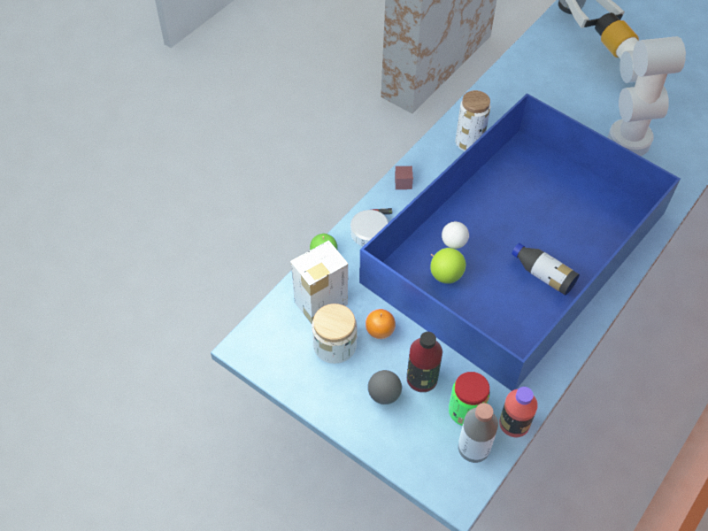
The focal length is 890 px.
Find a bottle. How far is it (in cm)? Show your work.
Location: (546, 268)
Endpoints: (514, 248), (573, 285)
Apparent size = sqrt((573 - 514)^2 + (285 - 248)^2) = 70 px
True size ≈ 14.9 cm
Distance from the camera = focal length * true size / apparent size = 890 * 14.9 / 70 = 189.4 cm
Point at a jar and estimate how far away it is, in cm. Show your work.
Location: (334, 334)
Endpoints: (334, 303), (334, 363)
Apparent size = 363 - 303 = 60 px
True size ≈ 11.9 cm
Distance from the camera = focal length * true size / apparent size = 890 * 11.9 / 60 = 176.5 cm
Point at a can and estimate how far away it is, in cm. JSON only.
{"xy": [366, 226], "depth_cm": 193.9}
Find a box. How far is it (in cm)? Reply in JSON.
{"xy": [319, 280], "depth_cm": 171.9}
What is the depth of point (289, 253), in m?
2.755
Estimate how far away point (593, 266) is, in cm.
192.0
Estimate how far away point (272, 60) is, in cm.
326.5
